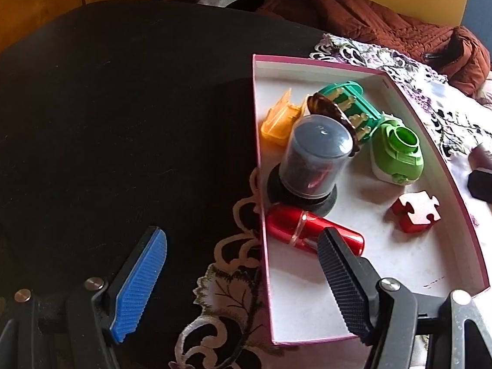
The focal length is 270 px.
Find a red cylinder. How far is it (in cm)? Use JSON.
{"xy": [298, 227], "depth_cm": 16.6}
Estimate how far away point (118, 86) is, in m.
0.30
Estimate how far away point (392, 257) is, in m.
0.18
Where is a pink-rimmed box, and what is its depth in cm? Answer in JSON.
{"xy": [438, 261], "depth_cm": 17.1}
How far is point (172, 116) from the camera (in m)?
0.27
